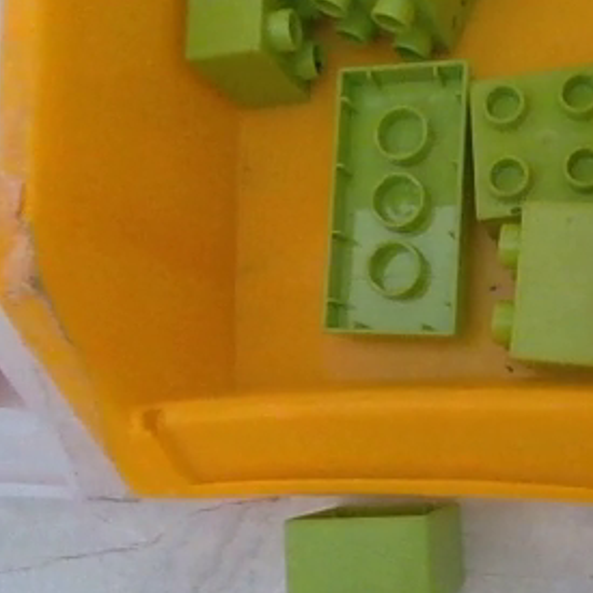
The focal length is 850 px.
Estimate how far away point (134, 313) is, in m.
0.173
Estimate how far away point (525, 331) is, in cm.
16.4
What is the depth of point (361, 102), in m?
0.202
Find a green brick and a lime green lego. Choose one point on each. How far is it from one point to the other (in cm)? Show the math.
Green brick: pixel (253, 48), depth ≈ 18.9 cm
Lime green lego: pixel (363, 561), depth ≈ 17.3 cm
Gap in the image plane ≈ 11.3 cm
Depth gap = 18.9 − 17.3 = 1.6 cm
Straight-line distance = √(gap in the image plane² + depth gap²) = √(11.3² + 1.6²) = 11.4 cm
